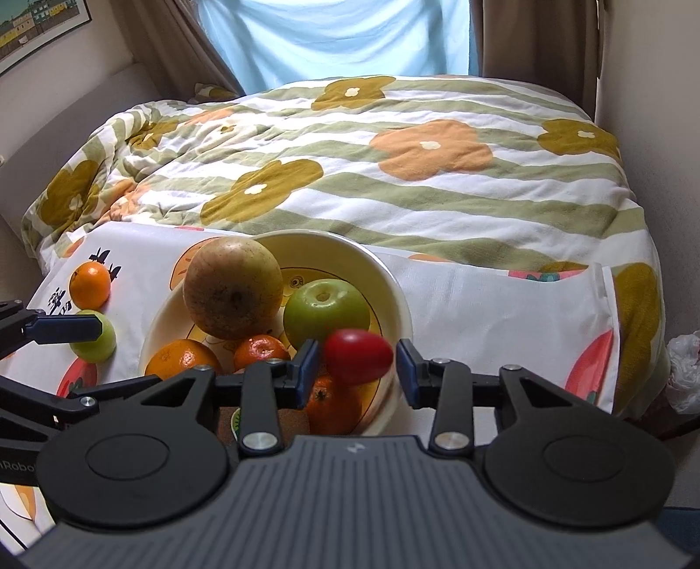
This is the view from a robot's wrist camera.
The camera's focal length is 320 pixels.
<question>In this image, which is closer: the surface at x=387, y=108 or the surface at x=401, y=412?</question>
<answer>surface at x=401, y=412</answer>
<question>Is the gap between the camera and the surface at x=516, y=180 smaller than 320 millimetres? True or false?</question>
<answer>false</answer>
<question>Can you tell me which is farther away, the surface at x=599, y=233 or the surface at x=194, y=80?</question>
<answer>surface at x=194, y=80</answer>
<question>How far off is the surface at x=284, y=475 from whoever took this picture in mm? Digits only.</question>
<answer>48</answer>
